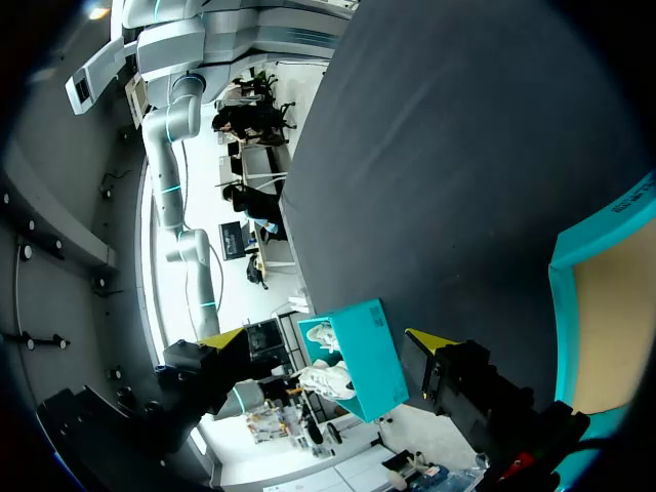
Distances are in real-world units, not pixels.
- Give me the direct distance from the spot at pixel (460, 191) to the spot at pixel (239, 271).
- around 3.312 m
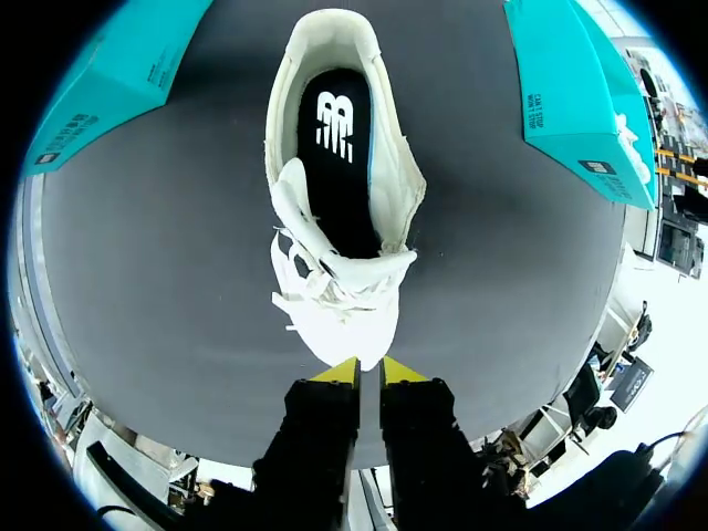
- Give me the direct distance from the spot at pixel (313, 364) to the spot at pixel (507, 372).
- around 0.358 m
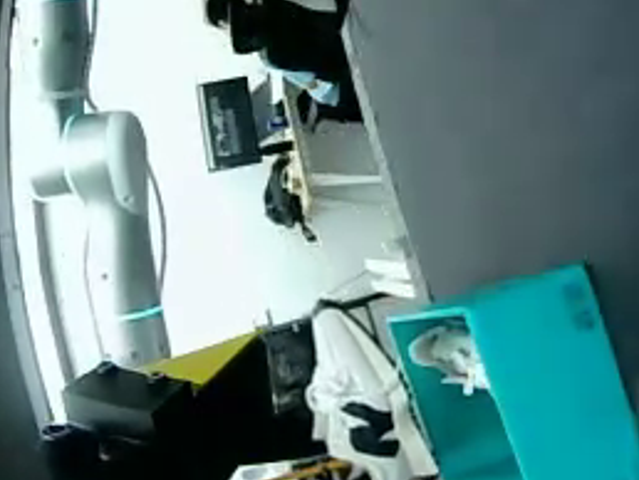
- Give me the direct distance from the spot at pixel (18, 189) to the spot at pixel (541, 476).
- around 3.255 m
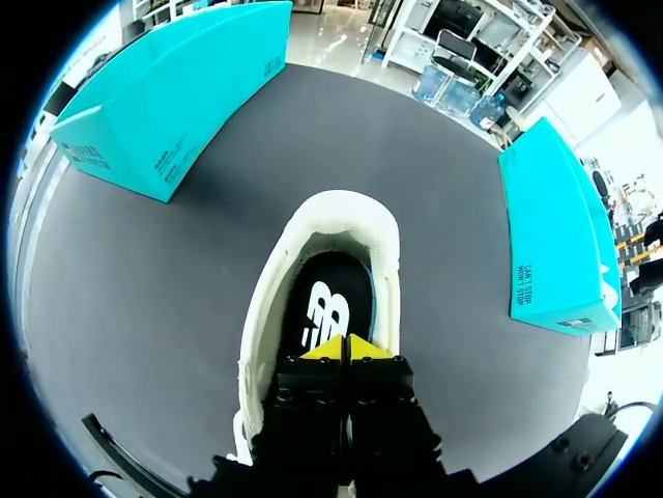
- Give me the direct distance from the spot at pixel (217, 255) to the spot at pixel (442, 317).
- around 0.224 m
